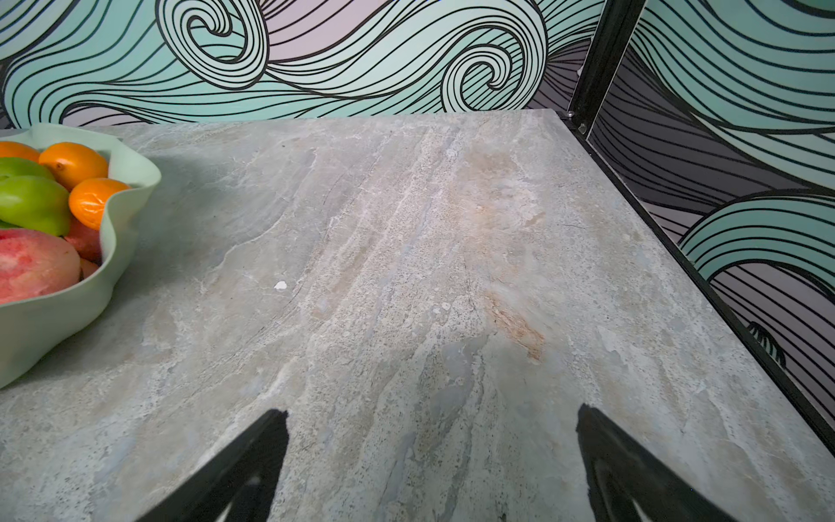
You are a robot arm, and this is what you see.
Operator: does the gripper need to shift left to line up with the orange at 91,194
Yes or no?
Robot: Yes.
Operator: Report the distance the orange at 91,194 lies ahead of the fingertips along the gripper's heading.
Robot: Approximately 11.7 centimetres.
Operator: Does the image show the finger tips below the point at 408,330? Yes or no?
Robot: Yes.
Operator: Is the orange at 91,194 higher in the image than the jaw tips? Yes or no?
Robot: Yes.
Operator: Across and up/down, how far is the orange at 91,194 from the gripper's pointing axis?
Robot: 20.4 centimetres left / 3.9 centimetres up.
